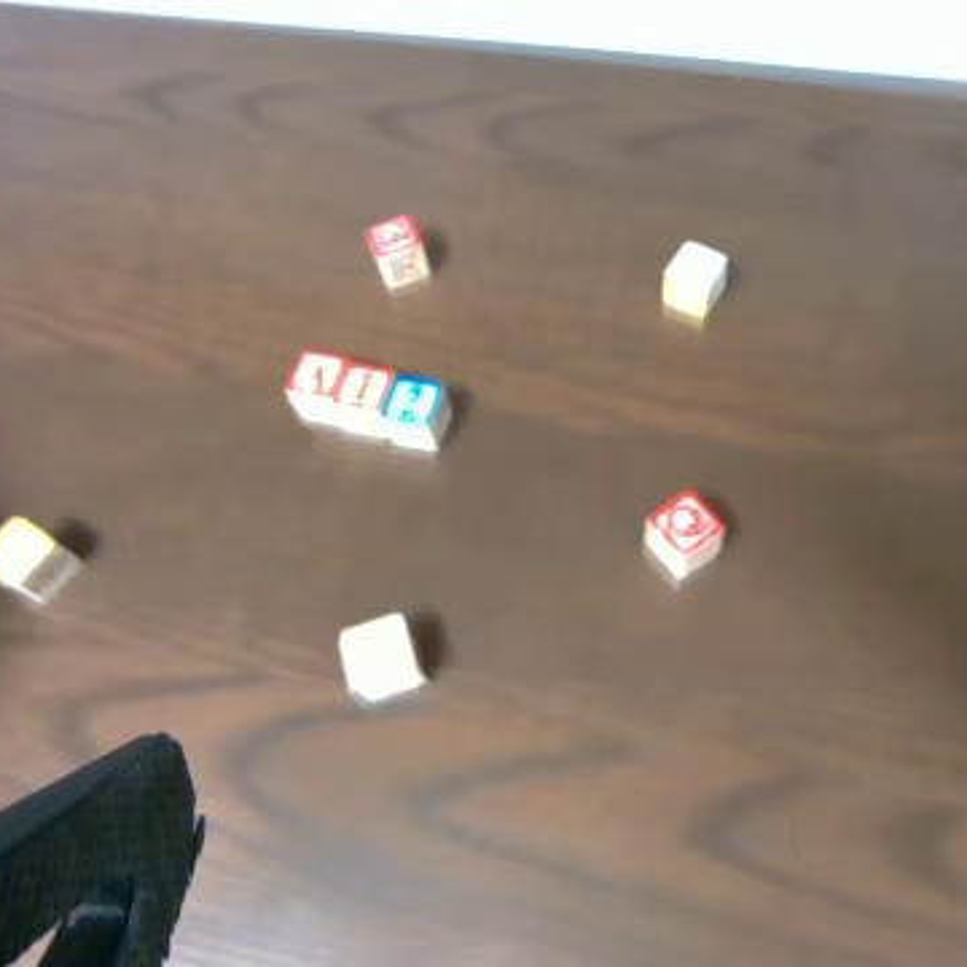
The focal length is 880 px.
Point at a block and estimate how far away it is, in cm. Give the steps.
Location: (25, 560)
Edges: (7, 587), (47, 534)
Size in pixels = √((47 − 7)² + (587 − 534)²) = 66 px
Real size ≈ 3.3 cm
Distance = focal length × real size / size in pixels = 880 × 3.3 / 66 = 44.0 cm
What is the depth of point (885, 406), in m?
0.519
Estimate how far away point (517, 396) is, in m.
0.533
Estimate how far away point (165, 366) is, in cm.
55.6
